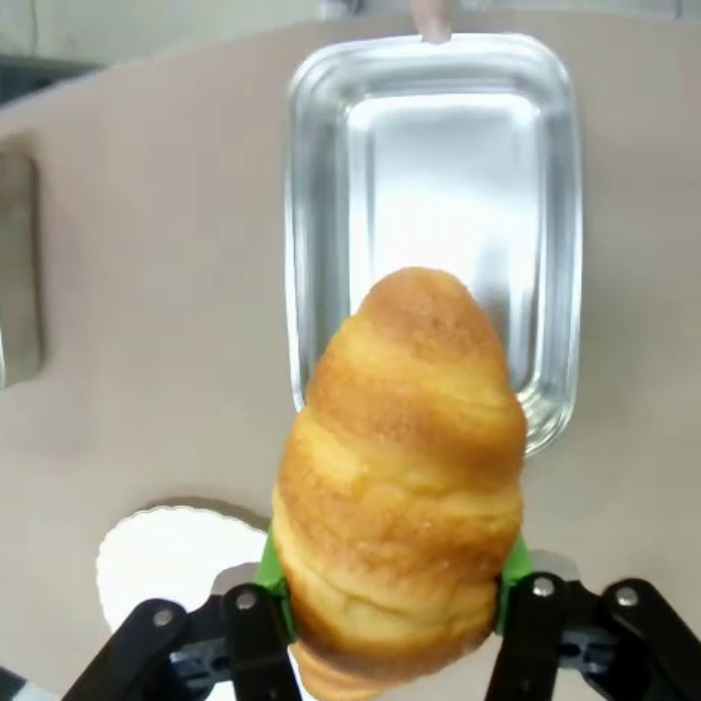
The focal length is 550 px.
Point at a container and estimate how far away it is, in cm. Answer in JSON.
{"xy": [433, 155], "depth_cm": 26.7}
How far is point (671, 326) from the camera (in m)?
0.257
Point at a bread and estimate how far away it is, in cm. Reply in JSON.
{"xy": [400, 498], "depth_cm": 10.7}
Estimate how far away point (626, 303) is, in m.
0.261
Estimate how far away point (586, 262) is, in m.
0.262
